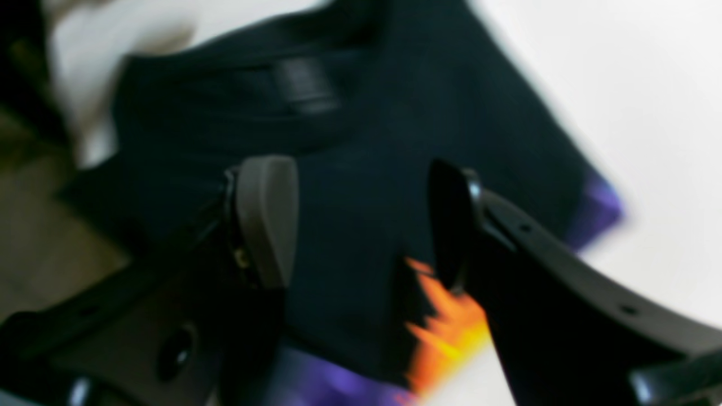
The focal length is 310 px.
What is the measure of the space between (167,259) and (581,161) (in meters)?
0.250

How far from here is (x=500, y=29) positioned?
0.233 meters

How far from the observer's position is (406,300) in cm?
19.2

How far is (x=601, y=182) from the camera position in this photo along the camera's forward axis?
0.212 meters

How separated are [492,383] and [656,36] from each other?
0.292m

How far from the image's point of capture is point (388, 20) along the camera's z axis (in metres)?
0.232

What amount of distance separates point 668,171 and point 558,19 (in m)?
0.138

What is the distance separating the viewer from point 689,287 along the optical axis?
0.650 ft

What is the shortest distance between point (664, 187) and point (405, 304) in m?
0.199

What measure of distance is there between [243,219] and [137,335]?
0.034 m

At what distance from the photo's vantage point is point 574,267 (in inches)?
2.42

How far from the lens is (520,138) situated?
22.2 centimetres

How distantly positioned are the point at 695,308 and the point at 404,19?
0.279 m

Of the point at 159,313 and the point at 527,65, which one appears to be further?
the point at 527,65

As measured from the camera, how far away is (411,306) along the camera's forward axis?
191 mm

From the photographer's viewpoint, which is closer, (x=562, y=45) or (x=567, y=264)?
(x=567, y=264)

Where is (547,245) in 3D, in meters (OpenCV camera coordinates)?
(0.041, 0.009, 0.069)

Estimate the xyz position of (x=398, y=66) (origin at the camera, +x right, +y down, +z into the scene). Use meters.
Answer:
(0.027, -0.100, 0.226)

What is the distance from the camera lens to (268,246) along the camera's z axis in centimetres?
8.5

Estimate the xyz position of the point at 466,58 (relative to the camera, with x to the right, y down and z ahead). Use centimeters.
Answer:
(7.9, -10.9, 23.3)

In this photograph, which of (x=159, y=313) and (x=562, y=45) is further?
(x=562, y=45)
